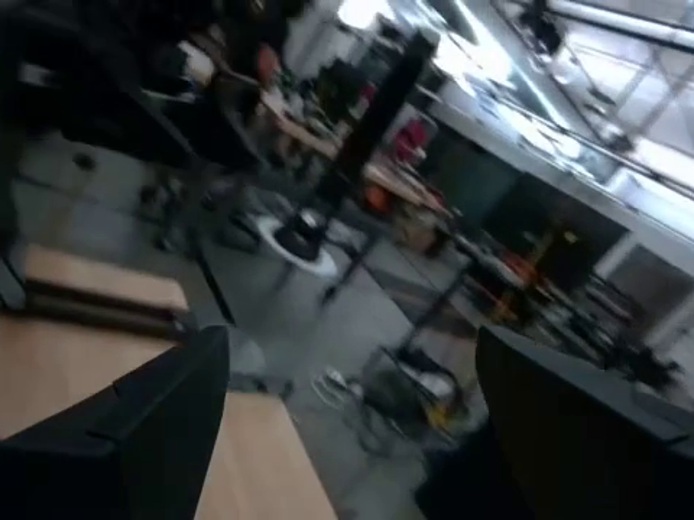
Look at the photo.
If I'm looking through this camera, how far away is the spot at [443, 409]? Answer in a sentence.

It's roughly 2.75 m from the lens.

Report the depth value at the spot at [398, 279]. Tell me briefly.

Maybe 4.88 m.

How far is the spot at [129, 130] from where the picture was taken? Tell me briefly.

0.26 m.

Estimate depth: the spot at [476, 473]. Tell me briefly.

2.02 m from the camera.

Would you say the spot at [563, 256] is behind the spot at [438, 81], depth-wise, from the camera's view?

nope

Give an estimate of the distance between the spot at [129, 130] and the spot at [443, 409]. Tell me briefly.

About 2.74 m.

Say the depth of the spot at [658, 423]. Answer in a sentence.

The camera is 0.07 m from the spot at [658, 423].

